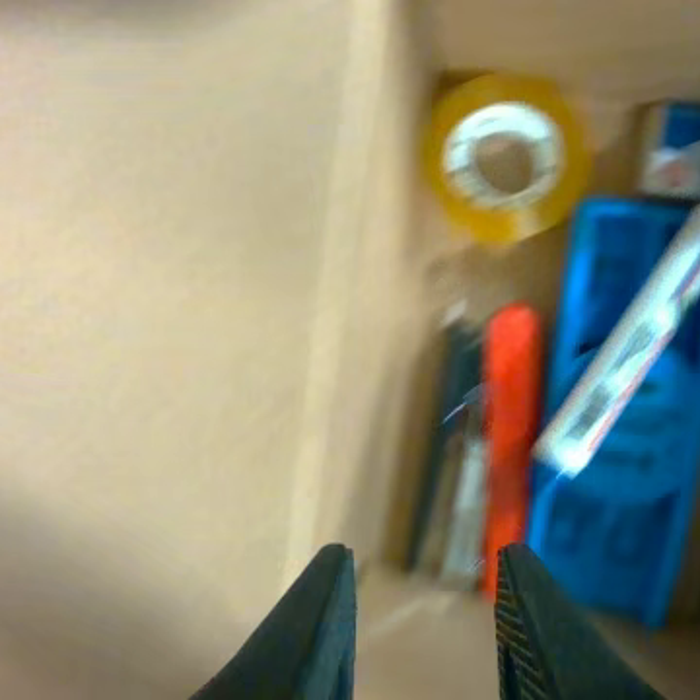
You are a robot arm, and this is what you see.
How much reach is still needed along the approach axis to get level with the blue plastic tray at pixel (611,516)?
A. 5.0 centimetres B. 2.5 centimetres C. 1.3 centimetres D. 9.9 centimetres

D

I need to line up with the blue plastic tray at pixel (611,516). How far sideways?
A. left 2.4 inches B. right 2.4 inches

B

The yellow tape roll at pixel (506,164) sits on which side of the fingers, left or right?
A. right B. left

A

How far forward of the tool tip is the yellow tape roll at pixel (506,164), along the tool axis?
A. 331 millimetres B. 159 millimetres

B

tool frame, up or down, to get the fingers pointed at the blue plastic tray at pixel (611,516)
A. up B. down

B

